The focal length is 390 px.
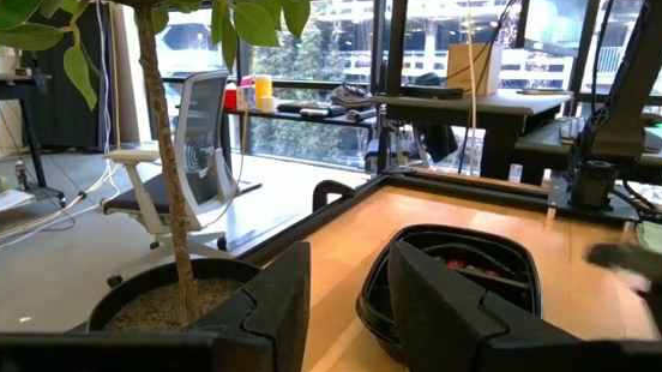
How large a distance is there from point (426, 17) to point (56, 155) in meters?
4.16

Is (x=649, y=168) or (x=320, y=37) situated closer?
(x=649, y=168)

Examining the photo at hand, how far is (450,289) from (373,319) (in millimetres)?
263

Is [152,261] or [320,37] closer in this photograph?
[152,261]

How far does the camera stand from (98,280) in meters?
2.01

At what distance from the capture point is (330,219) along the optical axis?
0.62m

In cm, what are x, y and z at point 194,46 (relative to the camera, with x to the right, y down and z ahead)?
(-133.8, -137.0, 376.8)

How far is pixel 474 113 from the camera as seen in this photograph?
103.7 centimetres

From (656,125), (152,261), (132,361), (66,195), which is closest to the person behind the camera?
(132,361)

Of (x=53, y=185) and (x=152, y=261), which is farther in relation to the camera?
(x=53, y=185)

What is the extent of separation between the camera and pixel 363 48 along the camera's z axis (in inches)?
134.45

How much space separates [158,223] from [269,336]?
1.74 meters

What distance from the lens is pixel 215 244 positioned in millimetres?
2333

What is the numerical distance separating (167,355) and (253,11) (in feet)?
0.60

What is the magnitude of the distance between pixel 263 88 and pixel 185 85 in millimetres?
981

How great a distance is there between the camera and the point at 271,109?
2.40 metres

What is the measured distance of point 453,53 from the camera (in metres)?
1.20

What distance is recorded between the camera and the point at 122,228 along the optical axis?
8.637 feet

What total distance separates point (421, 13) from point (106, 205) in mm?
2717

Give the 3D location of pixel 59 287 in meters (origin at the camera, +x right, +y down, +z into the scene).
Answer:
(-1.402, 0.522, 1.922)

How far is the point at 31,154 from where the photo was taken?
10.505 feet

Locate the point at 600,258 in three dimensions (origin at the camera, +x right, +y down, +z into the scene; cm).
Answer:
(22.2, 6.0, 32.5)

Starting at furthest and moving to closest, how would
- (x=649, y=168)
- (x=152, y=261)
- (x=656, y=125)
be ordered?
(x=152, y=261), (x=656, y=125), (x=649, y=168)
